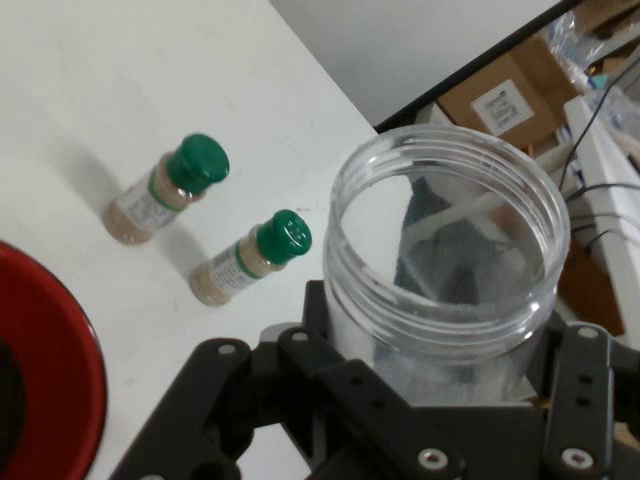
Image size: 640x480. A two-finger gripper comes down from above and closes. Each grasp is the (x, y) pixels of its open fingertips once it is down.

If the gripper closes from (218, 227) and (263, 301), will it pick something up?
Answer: No

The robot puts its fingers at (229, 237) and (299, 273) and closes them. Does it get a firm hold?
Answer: Yes

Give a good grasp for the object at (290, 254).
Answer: [[245, 214], [288, 283]]

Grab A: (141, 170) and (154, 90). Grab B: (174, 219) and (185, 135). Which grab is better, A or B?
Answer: B

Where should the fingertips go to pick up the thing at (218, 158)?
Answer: [[152, 142], [210, 211]]

